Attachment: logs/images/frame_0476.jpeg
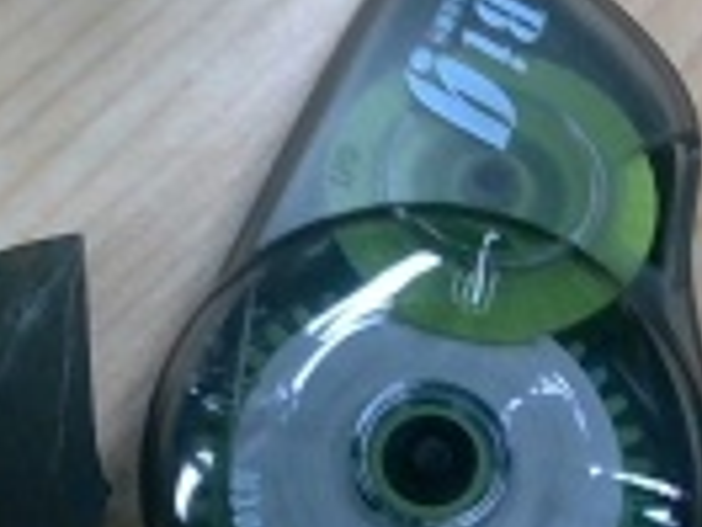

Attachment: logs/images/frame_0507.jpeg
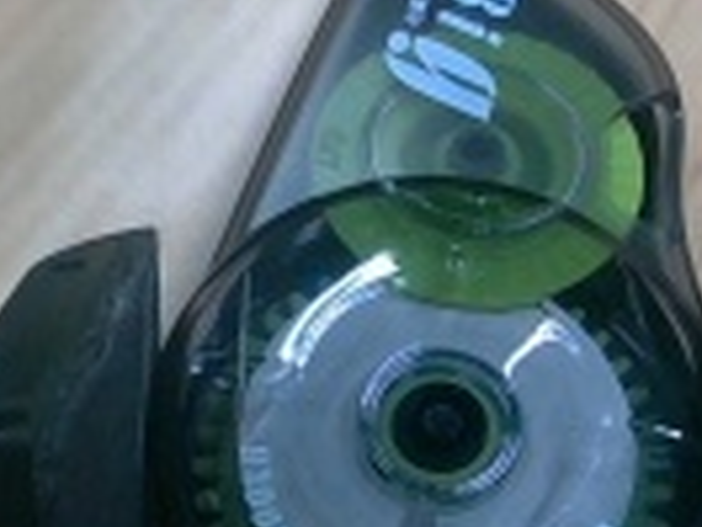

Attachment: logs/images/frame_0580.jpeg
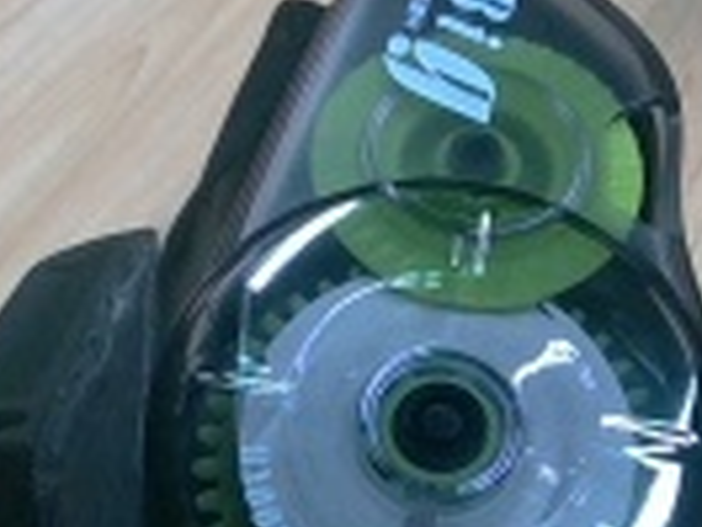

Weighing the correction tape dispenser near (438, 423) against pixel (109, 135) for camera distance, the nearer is the correction tape dispenser near (438, 423).
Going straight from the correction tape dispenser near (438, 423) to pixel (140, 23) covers 31.0 cm.
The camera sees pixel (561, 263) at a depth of 9.8 cm.
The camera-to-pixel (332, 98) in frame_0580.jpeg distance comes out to 10.7 cm.
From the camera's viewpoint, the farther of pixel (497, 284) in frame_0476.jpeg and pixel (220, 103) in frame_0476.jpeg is pixel (220, 103) in frame_0476.jpeg.
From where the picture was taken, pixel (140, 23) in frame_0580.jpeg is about 38.0 cm away.
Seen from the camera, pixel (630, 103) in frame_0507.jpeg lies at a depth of 10.4 cm.
